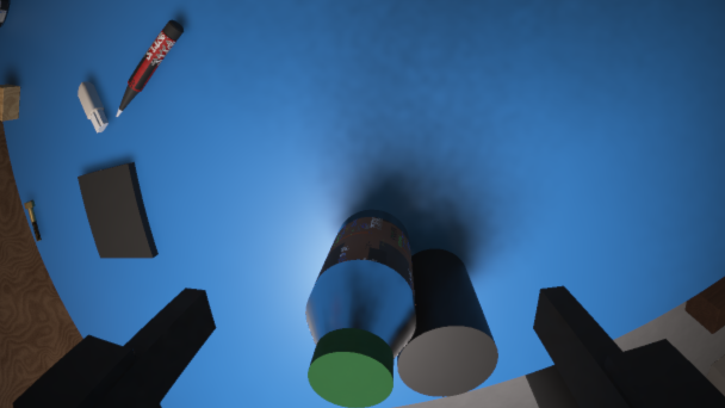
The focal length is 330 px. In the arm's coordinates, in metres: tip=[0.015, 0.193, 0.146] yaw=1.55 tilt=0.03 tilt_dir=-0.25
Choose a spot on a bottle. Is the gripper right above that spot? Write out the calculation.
Bottle: pixel (361, 310)
Where the gripper would land: (383, 204)
Offset right in the picture ~ -0.005 m
Offset up in the picture ~ -0.011 m
Picture right, in the arm's axes = (cos(yaw), sin(yaw)) = (cos(1.55), sin(1.55)) = (0.021, 1.000)
Picture up, in the arm's axes = (-sin(yaw), cos(yaw)) = (-1.000, 0.021)
Move = offset right * picture right + offset up * picture up = -0.005 * (0.021, 1.000) + (-0.011) * (-1.000, 0.021) = (0.011, -0.005) m
New position = tip + move = (0.015, 0.193) + (0.011, -0.005) = (0.026, 0.188) m
Length of the move = sqrt(0.011**2 + (-0.005)**2) = 0.012 m
Lined up (within 0.02 m)? 0.012 < 0.02, so yes
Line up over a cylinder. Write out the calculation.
Cylinder: pixel (446, 329)
Where the gripper would land: (383, 204)
Offset right in the picture ~ 0.030 m
Offset up in the picture ~ -0.033 m
Picture right, in the arm's axes = (cos(yaw), sin(yaw)) = (cos(1.55), sin(1.55)) = (0.021, 1.000)
Picture up, in the arm's axes = (-sin(yaw), cos(yaw)) = (-1.000, 0.021)
Move = offset right * picture right + offset up * picture up = 0.030 * (0.021, 1.000) + (-0.033) * (-1.000, 0.021) = (0.034, 0.029) m
New position = tip + move = (0.015, 0.193) + (0.034, 0.029) = (0.049, 0.222) m
Length of the move = sqrt(0.034**2 + 0.029**2) = 0.045 m
Lined up to begin with (within 0.02 m)? 0.045 >= 0.02, so no
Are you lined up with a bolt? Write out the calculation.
Bolt: pixel (33, 218)
Where the gripper would land: (383, 204)
Offset right in the picture ~ -0.398 m
Offset up in the picture ~ -0.013 m
Picture right, in the arm's axes = (cos(yaw), sin(yaw)) = (cos(1.55), sin(1.55)) = (0.021, 1.000)
Picture up, in the arm's axes = (-sin(yaw), cos(yaw)) = (-1.000, 0.021)
Move = offset right * picture right + offset up * picture up = -0.398 * (0.021, 1.000) + (-0.013) * (-1.000, 0.021) = (0.005, -0.398) m
New position = tip + move = (0.015, 0.193) + (0.005, -0.398) = (0.020, -0.205) m
Length of the move = sqrt(0.005**2 + (-0.398)**2) = 0.398 m
Lined up (within 0.02 m)? 0.398 >= 0.02, so no
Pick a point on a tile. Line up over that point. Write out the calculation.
Tile: pixel (117, 214)
Where the gripper would land: (383, 204)
Offset right in the picture ~ -0.222 m
Offset up in the picture ~ -0.005 m
Picture right, in the arm's axes = (cos(yaw), sin(yaw)) = (cos(1.55), sin(1.55)) = (0.021, 1.000)
Picture up, in the arm's axes = (-sin(yaw), cos(yaw)) = (-1.000, 0.021)
Move = offset right * picture right + offset up * picture up = -0.222 * (0.021, 1.000) + (-0.005) * (-1.000, 0.021) = (0.000, -0.222) m
New position = tip + move = (0.015, 0.193) + (0.000, -0.222) = (0.015, -0.029) m
Length of the move = sqrt(0.000**2 + (-0.222)**2) = 0.222 m
Lined up to begin with (within 0.02 m)? 0.222 >= 0.02, so no
